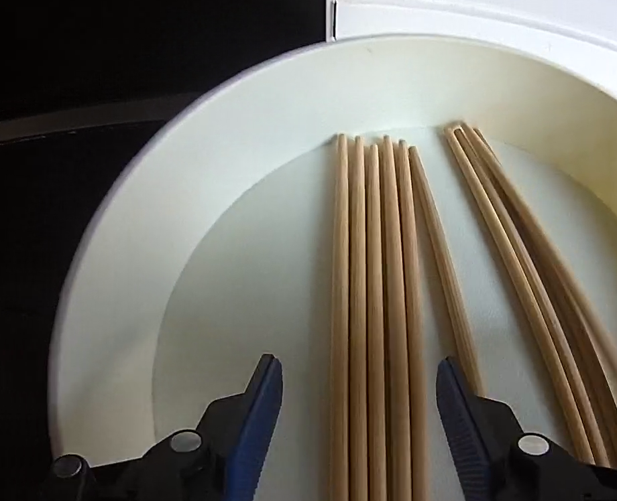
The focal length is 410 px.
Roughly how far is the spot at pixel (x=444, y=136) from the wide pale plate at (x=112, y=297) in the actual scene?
7.0 in.
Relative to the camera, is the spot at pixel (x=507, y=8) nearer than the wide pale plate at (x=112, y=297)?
No.
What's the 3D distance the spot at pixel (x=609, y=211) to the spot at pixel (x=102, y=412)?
10.2 in.
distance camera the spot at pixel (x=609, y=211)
7.3 in.
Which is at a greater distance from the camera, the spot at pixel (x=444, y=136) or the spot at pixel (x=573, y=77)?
The spot at pixel (x=444, y=136).
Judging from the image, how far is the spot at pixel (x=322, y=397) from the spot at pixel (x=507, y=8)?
11.8 in.
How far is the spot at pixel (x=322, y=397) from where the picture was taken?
6.0 in.
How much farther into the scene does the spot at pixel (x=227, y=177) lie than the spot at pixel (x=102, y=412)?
2.5 in.
